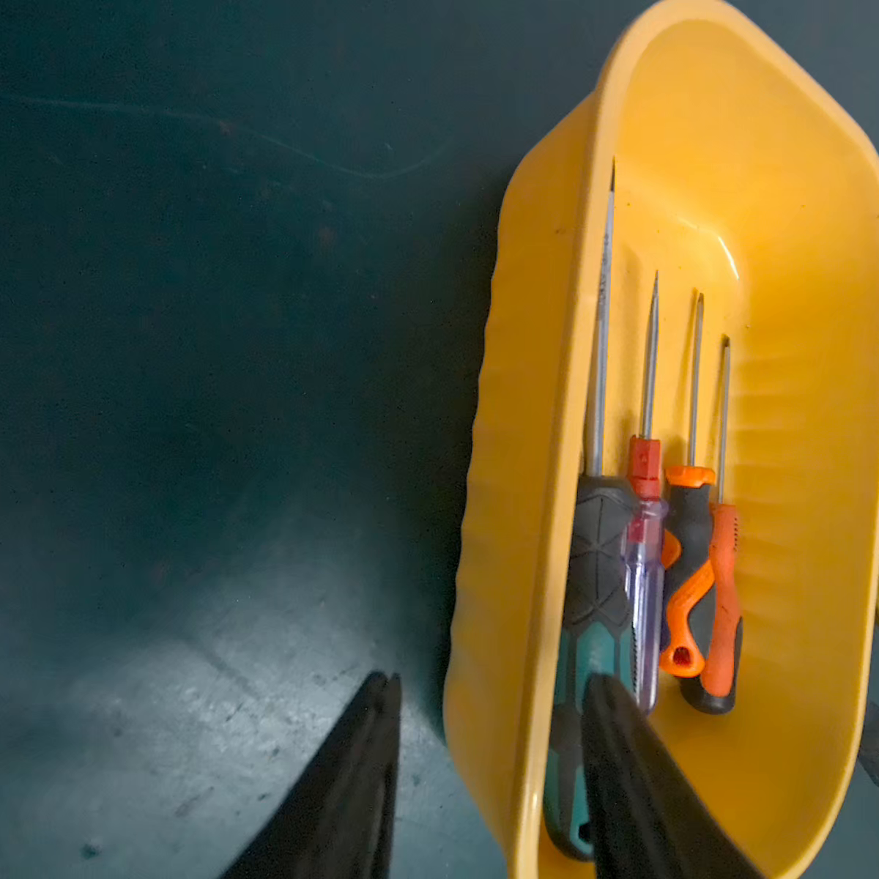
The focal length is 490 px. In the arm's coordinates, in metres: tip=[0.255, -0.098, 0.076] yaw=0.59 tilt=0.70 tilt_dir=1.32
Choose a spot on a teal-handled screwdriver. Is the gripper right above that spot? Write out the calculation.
Teal-handled screwdriver: at (596, 630)
Where the gripper would land: (381, 599)
Error right in the image ≈ 0.047 m
Error up in the image ≈ -0.004 m
Image right, in the arm's axes = (cos(yaw), sin(yaw)) = (cos(0.59), sin(0.59)) = (0.831, 0.556)
Image up, in the arm's axes = (-sin(yaw), cos(yaw)) = (-0.556, 0.831)
Move = error right × image right + error up × image up = 0.047 × (0.831, 0.556) + (-0.004) × (-0.556, 0.831) = (0.041, 0.023) m
Target = tip + move = (0.255, -0.098) + (0.041, 0.023) = (0.296, -0.075) m
Distance to move = √(0.041² + 0.023²) = 0.047 m
Lined up (within 0.02 m)? 0.047 ≥ 0.02, so no
